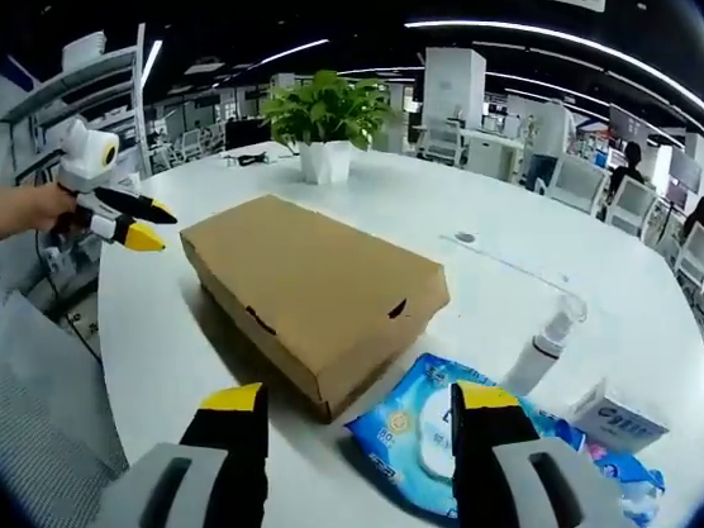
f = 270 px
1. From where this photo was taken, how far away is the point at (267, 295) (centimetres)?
20.4 cm
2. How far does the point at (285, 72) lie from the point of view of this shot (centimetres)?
559.0 cm
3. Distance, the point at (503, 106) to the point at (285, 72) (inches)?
219.0 in
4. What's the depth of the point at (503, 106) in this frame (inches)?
189.8 in
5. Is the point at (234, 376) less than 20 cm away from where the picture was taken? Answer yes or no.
no
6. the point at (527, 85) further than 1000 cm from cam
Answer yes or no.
no
